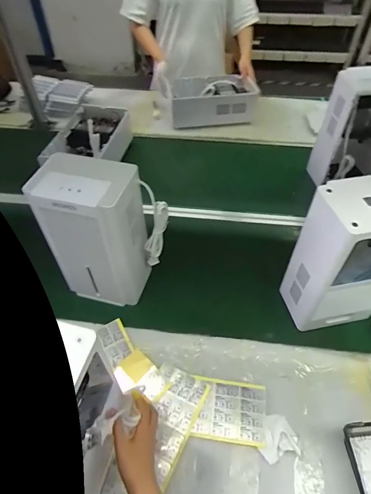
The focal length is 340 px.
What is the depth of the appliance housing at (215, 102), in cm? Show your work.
Edge pixels: (171, 99), (260, 93)
True span ≈ 38.2 cm
Apparent span = √((260 − 171)² + (99 − 93)²) = 89 px
Depth = focal length × true span / apparent span = 340 × 38.2 / 89 = 145.9 cm
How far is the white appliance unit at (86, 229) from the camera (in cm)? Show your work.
Edge pixels: (86, 156), (86, 297)
True span ≈ 33.1 cm
Apparent span = 297 − 156 = 141 px
Depth = focal length × true span / apparent span = 340 × 33.1 / 141 = 79.8 cm
